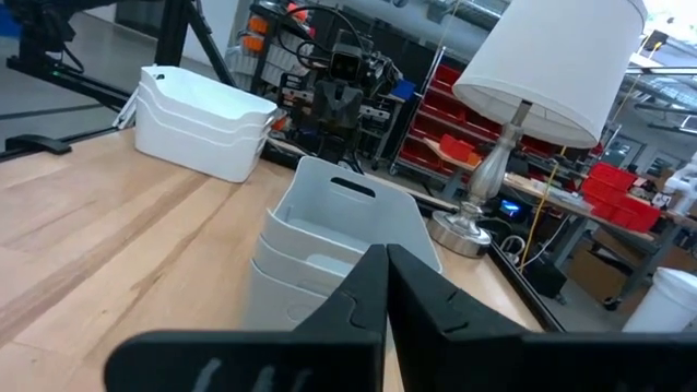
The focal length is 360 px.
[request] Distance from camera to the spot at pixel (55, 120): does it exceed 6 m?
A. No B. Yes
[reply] A.
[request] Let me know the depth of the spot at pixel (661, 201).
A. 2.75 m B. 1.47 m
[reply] A.
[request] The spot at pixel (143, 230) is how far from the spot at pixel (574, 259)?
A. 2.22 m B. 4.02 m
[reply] B.
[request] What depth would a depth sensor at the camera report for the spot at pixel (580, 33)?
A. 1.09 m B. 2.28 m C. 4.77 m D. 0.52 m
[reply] D.
